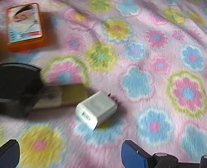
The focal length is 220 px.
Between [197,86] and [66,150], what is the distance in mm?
216

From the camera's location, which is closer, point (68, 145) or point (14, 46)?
point (68, 145)

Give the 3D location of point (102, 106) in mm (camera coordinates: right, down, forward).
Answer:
(-1, 27, 261)

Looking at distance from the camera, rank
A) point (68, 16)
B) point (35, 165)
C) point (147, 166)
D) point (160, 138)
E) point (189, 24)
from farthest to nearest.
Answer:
point (189, 24) → point (68, 16) → point (160, 138) → point (35, 165) → point (147, 166)

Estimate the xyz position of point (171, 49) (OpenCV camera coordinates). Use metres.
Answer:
(0.115, -0.058, 0.358)

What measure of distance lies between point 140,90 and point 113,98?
0.042 meters

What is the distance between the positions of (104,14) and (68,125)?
23.5 cm

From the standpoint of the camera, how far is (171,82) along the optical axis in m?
0.318

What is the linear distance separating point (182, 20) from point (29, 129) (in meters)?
0.361

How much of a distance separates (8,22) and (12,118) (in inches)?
6.53

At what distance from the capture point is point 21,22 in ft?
1.039

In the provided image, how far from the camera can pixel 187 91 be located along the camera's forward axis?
12.11 inches

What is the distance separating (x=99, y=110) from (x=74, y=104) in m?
0.037

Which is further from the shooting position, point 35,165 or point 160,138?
point 160,138

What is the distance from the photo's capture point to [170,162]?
90 mm

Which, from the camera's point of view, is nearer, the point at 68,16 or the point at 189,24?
the point at 68,16

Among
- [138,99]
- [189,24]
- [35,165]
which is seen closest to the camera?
[35,165]

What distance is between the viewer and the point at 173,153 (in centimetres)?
24.1

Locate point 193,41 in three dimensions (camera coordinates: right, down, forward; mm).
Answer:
(163, -75, 370)

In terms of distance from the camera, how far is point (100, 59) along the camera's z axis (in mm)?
337

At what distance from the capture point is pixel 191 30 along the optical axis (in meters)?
0.405

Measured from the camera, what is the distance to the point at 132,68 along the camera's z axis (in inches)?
13.00

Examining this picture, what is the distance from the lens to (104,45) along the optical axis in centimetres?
35.1
